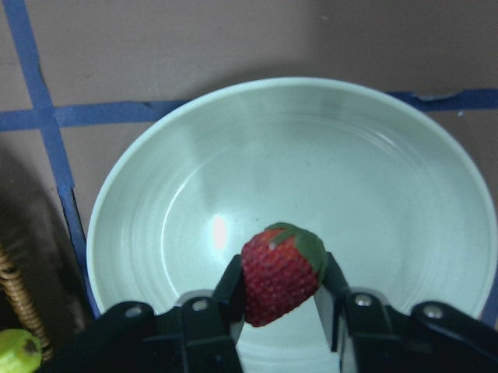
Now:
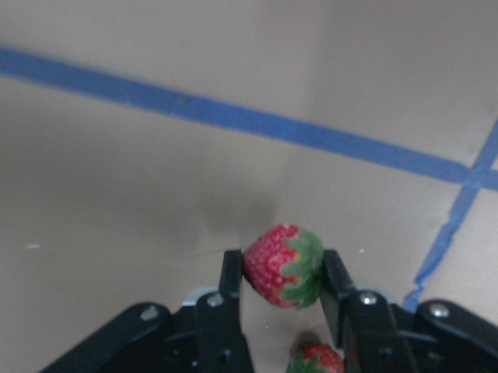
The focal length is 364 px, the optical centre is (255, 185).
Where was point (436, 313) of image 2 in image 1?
on the gripper
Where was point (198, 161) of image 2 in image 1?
out of view
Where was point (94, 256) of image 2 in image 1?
out of view
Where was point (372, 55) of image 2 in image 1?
out of view
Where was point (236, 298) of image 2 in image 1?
on the gripper
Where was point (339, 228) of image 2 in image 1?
out of view
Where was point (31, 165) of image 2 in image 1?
out of view
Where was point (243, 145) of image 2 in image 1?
out of view
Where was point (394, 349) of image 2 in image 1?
on the gripper
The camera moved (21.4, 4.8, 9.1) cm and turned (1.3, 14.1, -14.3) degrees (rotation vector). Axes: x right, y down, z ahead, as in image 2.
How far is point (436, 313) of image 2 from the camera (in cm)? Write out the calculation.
Match in image 1: it moves with the camera, so can't triangulate
Depth ≈ 10.2 cm
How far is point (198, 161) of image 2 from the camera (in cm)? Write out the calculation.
Match in image 1: out of view, so can't triangulate
Depth ≈ 13.9 cm
